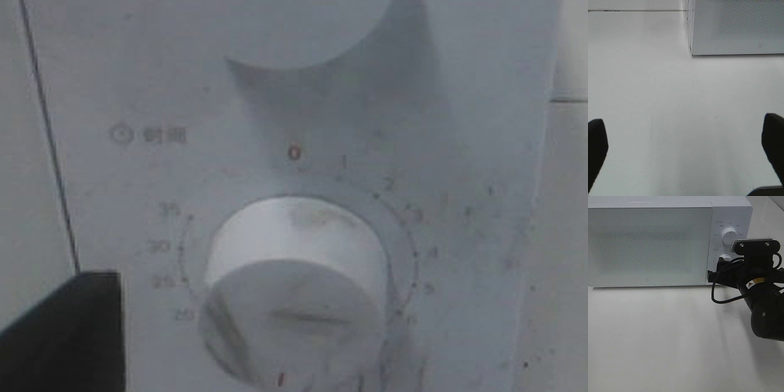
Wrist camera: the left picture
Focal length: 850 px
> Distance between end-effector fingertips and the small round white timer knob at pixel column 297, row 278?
Looks like 1.5 in.
